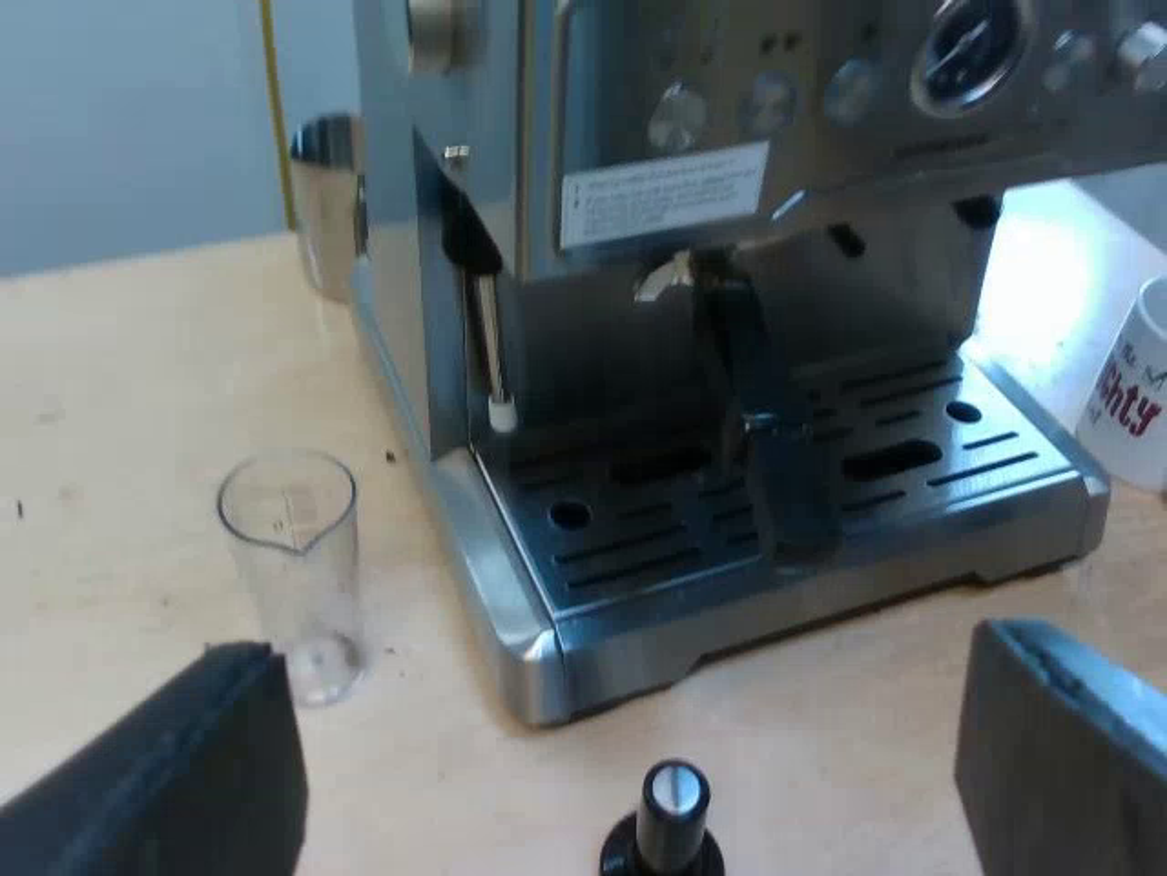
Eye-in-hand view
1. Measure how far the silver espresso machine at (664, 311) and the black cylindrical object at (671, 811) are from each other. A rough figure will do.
23 centimeters
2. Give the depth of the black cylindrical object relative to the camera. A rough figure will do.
39 centimeters
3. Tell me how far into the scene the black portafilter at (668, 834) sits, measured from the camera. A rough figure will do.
40 centimeters
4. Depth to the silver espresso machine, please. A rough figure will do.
52 centimeters
